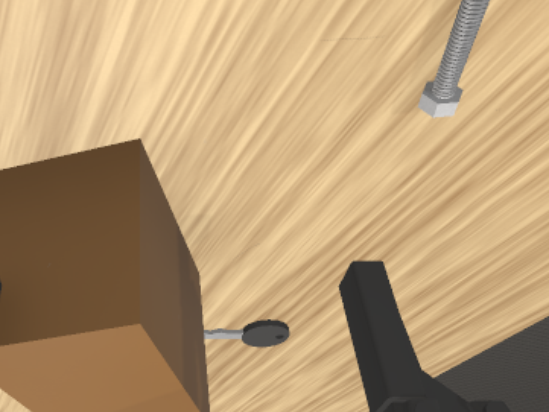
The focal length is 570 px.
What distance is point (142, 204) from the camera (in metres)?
0.152

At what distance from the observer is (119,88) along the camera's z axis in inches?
5.92

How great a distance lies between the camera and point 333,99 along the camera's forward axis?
0.167m

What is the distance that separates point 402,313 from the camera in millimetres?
276

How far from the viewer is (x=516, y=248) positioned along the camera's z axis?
9.60 inches

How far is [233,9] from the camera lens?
5.46 inches

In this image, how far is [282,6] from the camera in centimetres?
14.1

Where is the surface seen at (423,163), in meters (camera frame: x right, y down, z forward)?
(0.046, -0.014, 0.195)

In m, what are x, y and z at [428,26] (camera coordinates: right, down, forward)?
(0.037, -0.045, 0.153)

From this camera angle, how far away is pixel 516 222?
0.753ft
